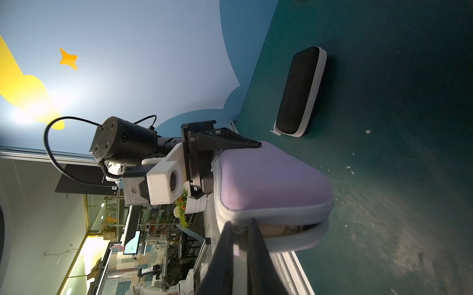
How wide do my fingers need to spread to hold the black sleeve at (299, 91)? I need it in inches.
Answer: It measures about 2.9 inches.
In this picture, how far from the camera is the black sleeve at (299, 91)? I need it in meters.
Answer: 0.340 meters.
